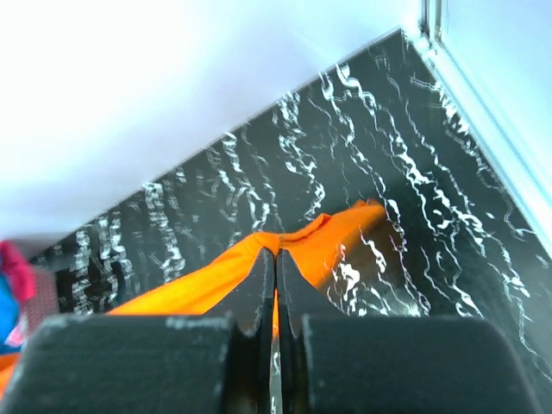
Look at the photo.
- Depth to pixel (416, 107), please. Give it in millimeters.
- 551 mm.
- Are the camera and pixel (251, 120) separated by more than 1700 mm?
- No.
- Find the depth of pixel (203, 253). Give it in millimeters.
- 669 mm.
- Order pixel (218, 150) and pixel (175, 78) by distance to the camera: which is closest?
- Pixel (175, 78).
